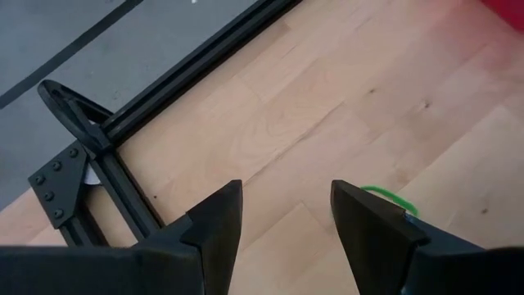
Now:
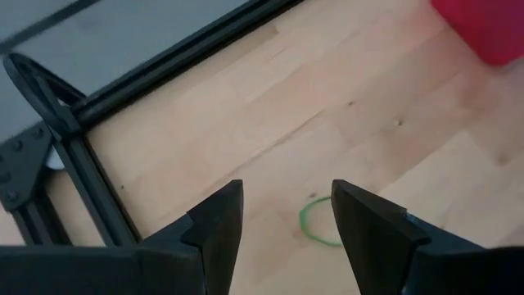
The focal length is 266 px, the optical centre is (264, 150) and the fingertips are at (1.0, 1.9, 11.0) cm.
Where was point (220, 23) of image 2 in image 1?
[231, 27]
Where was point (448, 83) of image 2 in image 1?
[476, 58]
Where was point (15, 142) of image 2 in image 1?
[55, 163]
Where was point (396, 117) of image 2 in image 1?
[422, 100]
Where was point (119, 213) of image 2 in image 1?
[155, 222]
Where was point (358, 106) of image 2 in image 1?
[379, 93]
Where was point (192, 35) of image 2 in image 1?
[206, 42]
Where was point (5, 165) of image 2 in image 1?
[48, 184]
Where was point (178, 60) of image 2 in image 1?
[196, 67]
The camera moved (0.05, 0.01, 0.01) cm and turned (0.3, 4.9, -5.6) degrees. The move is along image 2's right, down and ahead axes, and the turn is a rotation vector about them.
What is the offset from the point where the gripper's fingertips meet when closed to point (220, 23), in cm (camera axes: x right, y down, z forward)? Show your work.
In image 1: (231, 27)
Lens distortion: small
Corrected for the turn = (231, 27) rotated by (-0.3, -4.9, 5.6) degrees = (220, 23)
Disparity in x = 220 − 220 = 0 px, too small to triangulate
Estimated depth ≈ 26.4 cm
Right of the camera = (x − centre x) × depth / focal length = (220 − 264) × 26.4 / 266 = -4.4 cm
Down from the camera = (y − centre y) × depth / focal length = (23 − 150) × 26.4 / 266 = -12.6 cm
Offset = (right, down, depth) − fingertips = (-4.4, -12.6, 26.4) − (1.0, 1.9, 11.0) = (-5.4, -14.5, 15.4) cm
Between the fingers? no
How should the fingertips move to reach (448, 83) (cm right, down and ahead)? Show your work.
In image 1: (476, 58)
Lens distortion: small
Corrected for the turn = (476, 58) rotated by (-0.3, -4.9, 5.6) degrees = (448, 84)
Disparity in y = 84 − 83 = 1 px, too small to triangulate
Estimated depth ≈ 26.6 cm
Right of the camera ≈ 18.6 cm
Down from the camera ≈ -6.7 cm
Offset = (right, down, depth) − fingertips = (18.6, -6.7, 26.6) − (1.0, 1.9, 11.0) = (17.6, -8.6, 15.6) cm
Between the fingers? no
